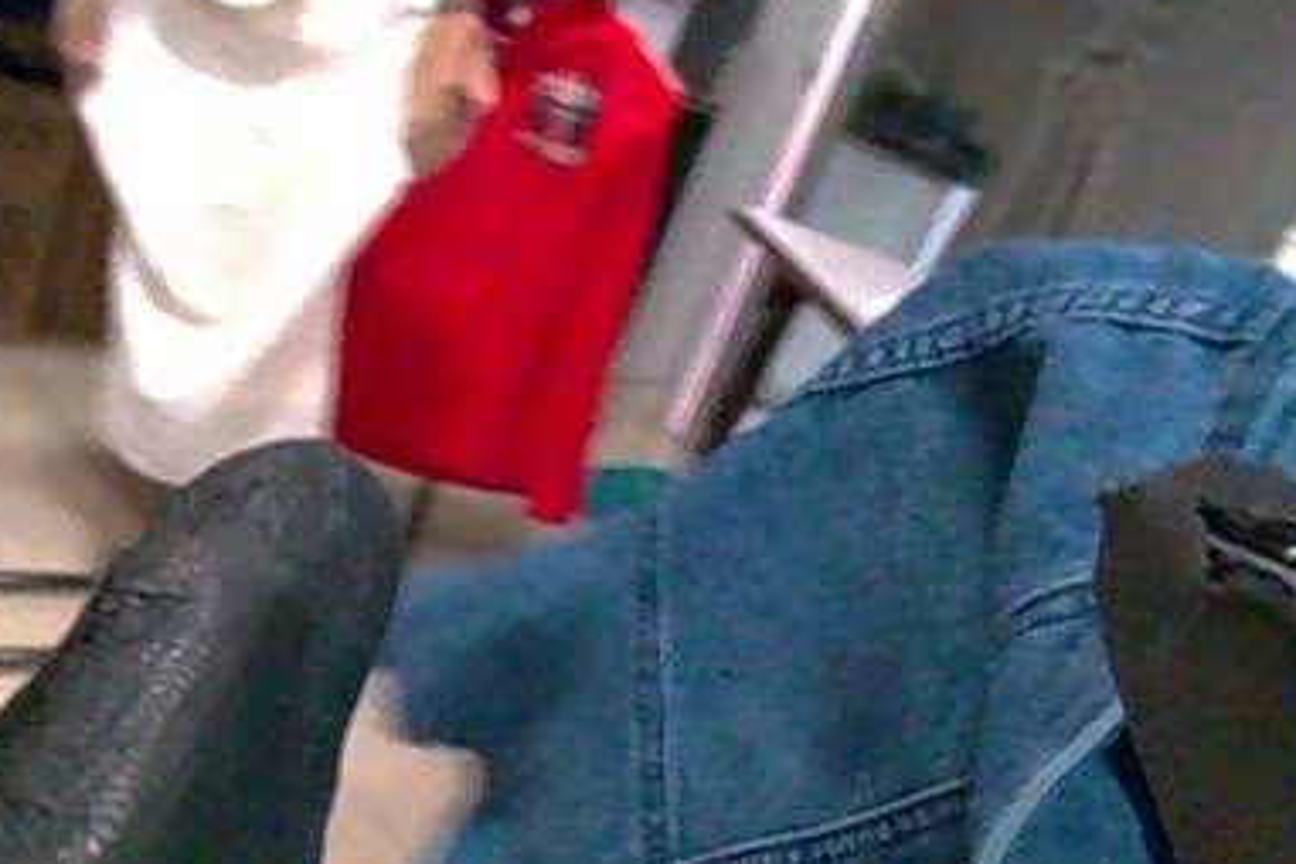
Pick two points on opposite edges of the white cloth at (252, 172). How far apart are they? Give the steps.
Actual size ≈ 24.8 cm
Edges: (97, 158), (402, 186)
Apparent size = √((402 - 97)² + (186 - 158)²) = 306 px
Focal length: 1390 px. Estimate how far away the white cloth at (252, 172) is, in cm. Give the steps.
Depth = focal length · actual size / apparent size = 1390 · 24.8 / 306 = 112.7 cm
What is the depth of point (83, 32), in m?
1.132
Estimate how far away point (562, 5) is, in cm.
126.4
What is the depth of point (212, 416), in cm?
118.9
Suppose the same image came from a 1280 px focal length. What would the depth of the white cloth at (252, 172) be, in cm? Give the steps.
Depth = focal length · actual size / apparent size = 1280 · 24.8 / 306 = 103.7 cm
